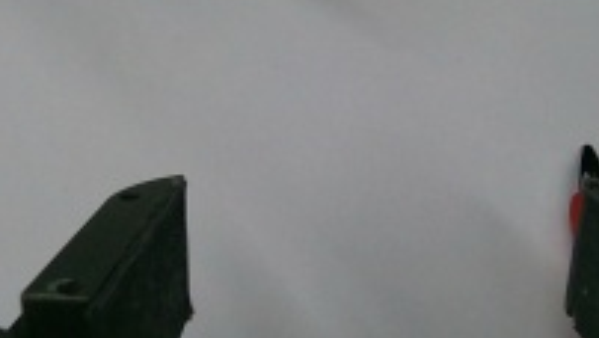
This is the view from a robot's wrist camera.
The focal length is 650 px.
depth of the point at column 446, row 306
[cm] 14.3
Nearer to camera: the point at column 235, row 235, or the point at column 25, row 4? point at column 235, row 235
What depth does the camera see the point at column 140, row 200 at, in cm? 9.2
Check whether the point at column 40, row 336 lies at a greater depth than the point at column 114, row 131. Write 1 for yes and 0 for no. 0
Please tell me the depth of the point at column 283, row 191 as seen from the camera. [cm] 16.5
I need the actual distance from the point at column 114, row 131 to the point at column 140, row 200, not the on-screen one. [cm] 9.5
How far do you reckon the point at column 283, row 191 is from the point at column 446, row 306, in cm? 5.0
